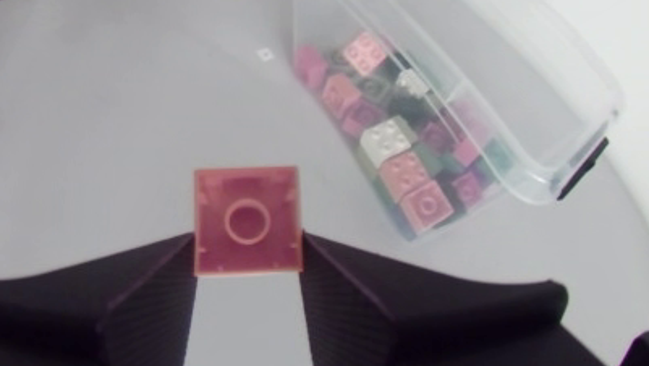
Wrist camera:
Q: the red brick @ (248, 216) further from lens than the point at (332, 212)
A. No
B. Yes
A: A
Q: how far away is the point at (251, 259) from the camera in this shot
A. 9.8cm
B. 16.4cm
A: A
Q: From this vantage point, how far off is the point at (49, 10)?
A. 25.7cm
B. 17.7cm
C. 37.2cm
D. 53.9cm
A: C
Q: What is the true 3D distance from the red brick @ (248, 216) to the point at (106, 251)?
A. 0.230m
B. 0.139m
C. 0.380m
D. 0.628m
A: A
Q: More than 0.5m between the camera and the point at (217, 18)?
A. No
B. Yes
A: A
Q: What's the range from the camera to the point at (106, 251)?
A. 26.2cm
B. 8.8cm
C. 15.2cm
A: A
